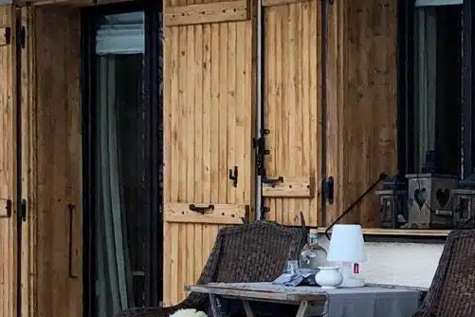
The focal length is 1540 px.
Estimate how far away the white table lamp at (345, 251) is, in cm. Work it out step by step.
Edge pixels: (345, 223), (345, 286)
Real span: about 23.4 cm
Apparent span = 286 - 223 = 63 px
Distance = focal length * real span / apparent span = 1540 * 23.4 / 63 = 572.0 cm
